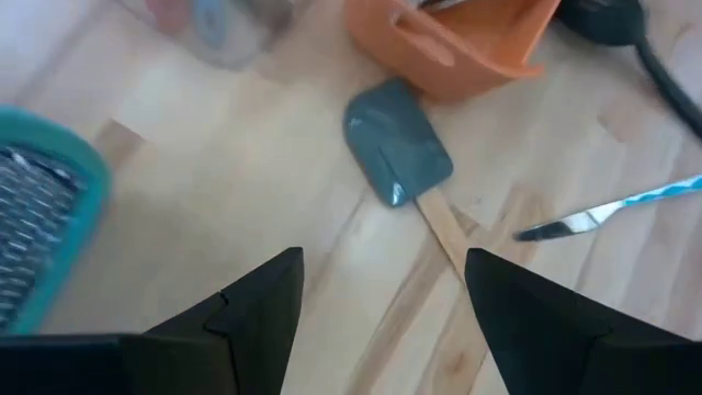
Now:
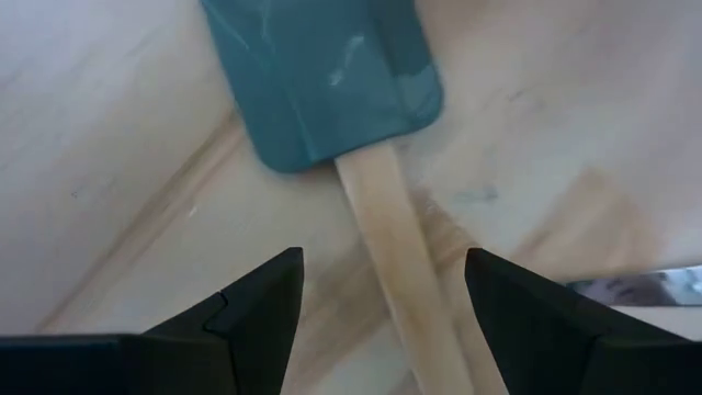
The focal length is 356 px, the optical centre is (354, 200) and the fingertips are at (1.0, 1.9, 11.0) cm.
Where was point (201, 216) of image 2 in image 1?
[365, 234]
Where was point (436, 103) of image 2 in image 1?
[450, 167]
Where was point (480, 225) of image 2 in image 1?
[477, 214]
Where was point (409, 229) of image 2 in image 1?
[451, 220]
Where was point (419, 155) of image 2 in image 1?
[447, 189]
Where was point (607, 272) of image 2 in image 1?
[533, 225]
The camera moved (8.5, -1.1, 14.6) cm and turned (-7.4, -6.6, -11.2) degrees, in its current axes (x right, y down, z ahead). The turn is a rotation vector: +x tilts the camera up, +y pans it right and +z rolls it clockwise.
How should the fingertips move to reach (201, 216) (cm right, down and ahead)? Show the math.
Same point in image 1: (365, 234)
Lens distortion: small
With the camera's turn undone = (365, 234) rotated by (7.4, 6.6, 11.2) degrees = (404, 194)
Parallax in x = 404 - 201 = 203 px
Pixels from centre = 404 - 354 = 50 px
Depth = (focal length * move right - pixels from centre * move ahead) / parallax = (356 * 8.5 - 50 * 14.6) / 203 = (3026 - 730) / 203 = 2296 / 203 = 11.3 cm
Right of the camera = (x - centre x) * depth / focal length = (201 - 354) * 11.3 / 356 = -4.9 cm
Down from the camera = (y - centre y) * depth / focal length = (216 - 200) * 11.3 / 356 = 0.5 cm
From the fingertips = (right, down, depth) - fingertips = (-4.9, 0.5, 11.3) - (1.0, 1.9, 11.0) = (-5.9, -1.4, 0.3) cm
If I closed now, would that point be between the fingertips? no
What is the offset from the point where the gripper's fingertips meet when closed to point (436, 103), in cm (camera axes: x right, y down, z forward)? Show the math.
Same point in image 1: (450, 167)
Lens distortion: small
With the camera's turn undone = (450, 167) rotated by (7.4, 6.6, 11.2) degrees = (507, 143)
Parallax in x = 507 - 436 = 71 px
Pixels from centre = 507 - 354 = 153 px
Depth = (focal length * move right - pixels from centre * move ahead) / parallax = (356 * 8.5 - 153 * 14.6) / 71 = (3026 - 2233.8) / 71 = 792.2 / 71 = 11.2 cm
Right of the camera = (x - centre x) * depth / focal length = (436 - 354) * 11.2 / 356 = 2.6 cm
Down from the camera = (y - centre y) * depth / focal length = (103 - 200) * 11.2 / 356 = -3.1 cm
From the fingertips = (right, down, depth) - fingertips = (2.6, -3.1, 11.2) - (1.0, 1.9, 11.0) = (1.6, -5.0, 0.2) cm
If I closed now, would that point be between the fingertips? no
